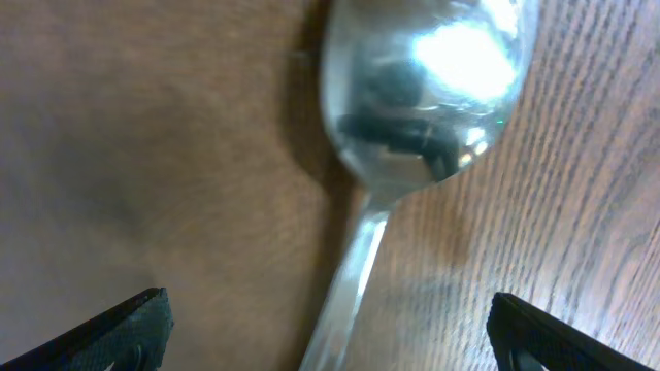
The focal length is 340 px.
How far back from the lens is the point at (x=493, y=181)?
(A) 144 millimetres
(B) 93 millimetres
B
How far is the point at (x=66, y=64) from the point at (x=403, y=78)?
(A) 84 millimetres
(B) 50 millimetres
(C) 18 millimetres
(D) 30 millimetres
A
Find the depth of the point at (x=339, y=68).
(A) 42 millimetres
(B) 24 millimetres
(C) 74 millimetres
C
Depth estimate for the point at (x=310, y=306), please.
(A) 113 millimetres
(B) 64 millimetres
A
